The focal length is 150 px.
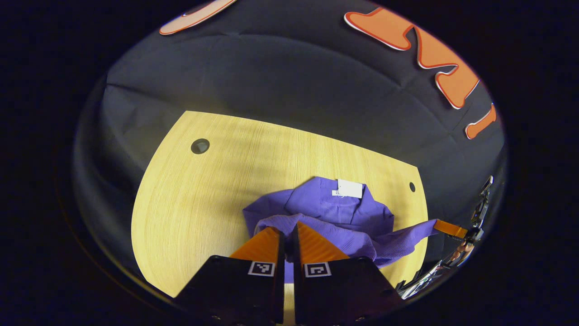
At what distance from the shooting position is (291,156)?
1.366 ft

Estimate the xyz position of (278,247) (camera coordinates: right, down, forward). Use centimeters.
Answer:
(-0.8, 7.0, 9.3)

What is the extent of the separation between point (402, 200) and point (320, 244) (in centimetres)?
55.7

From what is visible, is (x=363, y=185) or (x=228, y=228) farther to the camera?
(x=363, y=185)

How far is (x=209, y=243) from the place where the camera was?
0.238 m

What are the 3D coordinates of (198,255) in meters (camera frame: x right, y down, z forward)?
(-0.202, 0.223, 0.213)

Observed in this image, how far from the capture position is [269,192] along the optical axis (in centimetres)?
34.6

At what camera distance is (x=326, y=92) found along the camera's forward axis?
27.2cm

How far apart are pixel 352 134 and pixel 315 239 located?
16.10 inches

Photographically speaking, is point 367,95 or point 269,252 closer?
point 269,252

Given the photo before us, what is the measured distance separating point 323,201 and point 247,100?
35.9 cm

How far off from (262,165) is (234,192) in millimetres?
110

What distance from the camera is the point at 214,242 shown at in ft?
0.802

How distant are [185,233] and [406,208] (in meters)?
0.738

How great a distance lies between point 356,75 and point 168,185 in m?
0.526

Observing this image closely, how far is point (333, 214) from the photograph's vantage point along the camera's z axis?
0.343 metres

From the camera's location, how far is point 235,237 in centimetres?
26.5

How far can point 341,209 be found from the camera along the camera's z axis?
0.359 metres

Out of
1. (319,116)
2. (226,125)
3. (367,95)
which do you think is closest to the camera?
(367,95)

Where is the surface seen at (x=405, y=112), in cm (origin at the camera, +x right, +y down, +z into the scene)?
(29.2, -15.6, 25.4)

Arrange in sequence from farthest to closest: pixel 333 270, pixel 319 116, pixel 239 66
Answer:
pixel 319 116, pixel 239 66, pixel 333 270

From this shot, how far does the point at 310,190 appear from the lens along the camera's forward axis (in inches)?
14.26
